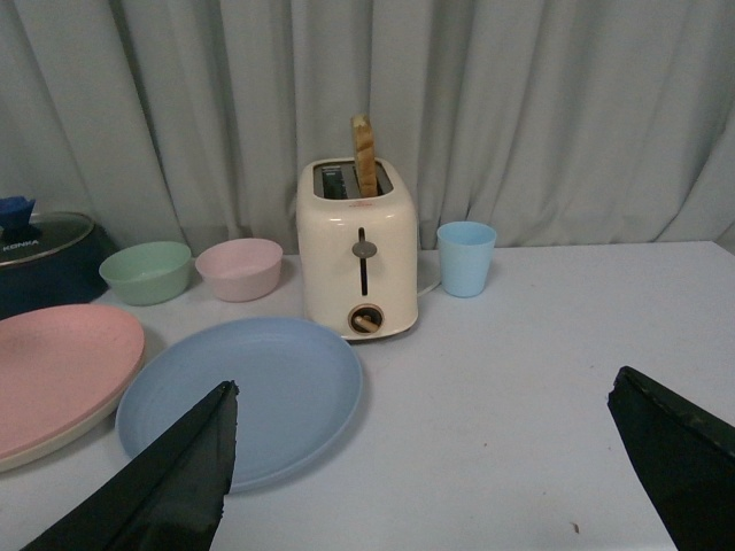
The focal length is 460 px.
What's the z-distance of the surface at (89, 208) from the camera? 67.1 centimeters.
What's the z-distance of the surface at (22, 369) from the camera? 50.0 centimeters.
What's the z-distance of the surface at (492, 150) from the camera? 62.8 centimeters.
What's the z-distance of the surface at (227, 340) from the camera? 52.4 centimeters.
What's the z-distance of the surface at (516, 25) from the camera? 53.8 centimeters.
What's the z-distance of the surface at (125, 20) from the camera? 54.9 centimeters.
